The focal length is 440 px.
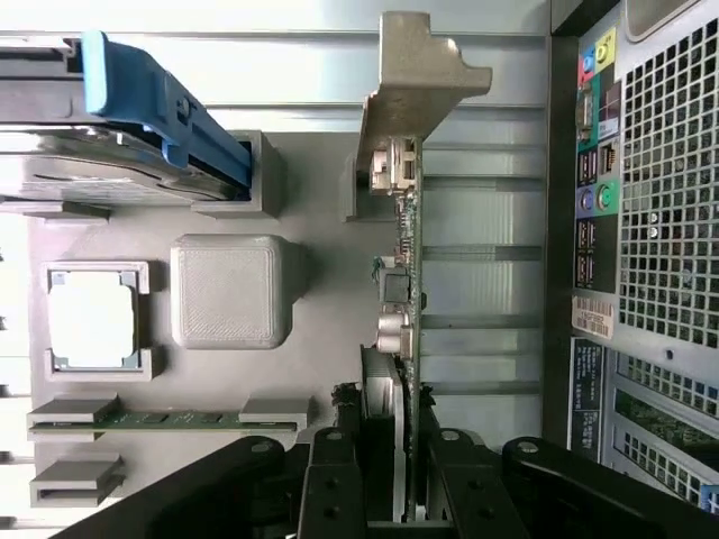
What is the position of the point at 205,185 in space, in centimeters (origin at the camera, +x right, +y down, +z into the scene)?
(-6.0, -3.5, 17.1)

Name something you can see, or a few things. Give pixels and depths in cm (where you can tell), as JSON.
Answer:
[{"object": "gpu", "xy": [408, 303]}, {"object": "blue-handled carrier", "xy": [170, 100], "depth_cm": 10.8}, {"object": "processor", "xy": [96, 320], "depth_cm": 23.1}, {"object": "green memory stick", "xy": [170, 419], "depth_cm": 23.9}]

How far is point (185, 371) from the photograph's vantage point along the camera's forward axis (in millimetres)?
250

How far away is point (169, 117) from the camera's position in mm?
108

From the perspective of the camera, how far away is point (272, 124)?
248 mm

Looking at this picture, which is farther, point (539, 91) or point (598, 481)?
point (539, 91)

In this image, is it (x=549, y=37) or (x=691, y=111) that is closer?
(x=691, y=111)

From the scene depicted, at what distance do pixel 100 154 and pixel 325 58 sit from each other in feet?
0.555

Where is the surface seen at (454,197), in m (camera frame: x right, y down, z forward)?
(0.055, -0.044, 0.252)

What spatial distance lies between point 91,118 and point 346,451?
0.306ft

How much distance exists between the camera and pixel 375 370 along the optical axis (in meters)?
0.137

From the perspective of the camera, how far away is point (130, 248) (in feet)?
0.803

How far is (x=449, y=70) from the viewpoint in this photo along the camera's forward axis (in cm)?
8.8

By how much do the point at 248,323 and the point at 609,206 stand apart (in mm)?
181

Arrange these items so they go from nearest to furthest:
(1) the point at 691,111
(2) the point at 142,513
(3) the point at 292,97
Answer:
(2) the point at 142,513, (1) the point at 691,111, (3) the point at 292,97

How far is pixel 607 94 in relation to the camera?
0.207m

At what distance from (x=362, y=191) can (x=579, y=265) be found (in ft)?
0.400

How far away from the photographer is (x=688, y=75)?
0.520ft
